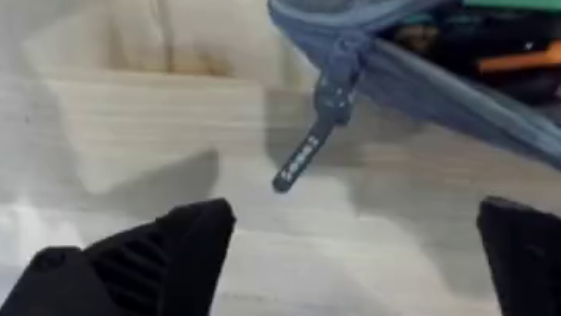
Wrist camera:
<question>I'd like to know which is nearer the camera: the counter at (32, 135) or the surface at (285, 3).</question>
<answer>surface at (285, 3)</answer>
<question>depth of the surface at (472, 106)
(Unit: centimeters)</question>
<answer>21.5</answer>
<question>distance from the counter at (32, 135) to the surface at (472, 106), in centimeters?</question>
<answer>27.3</answer>
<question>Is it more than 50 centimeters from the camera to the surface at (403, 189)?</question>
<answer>no</answer>
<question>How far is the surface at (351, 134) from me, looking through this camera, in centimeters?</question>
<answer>32.0</answer>
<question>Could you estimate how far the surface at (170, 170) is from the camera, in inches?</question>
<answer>14.0</answer>
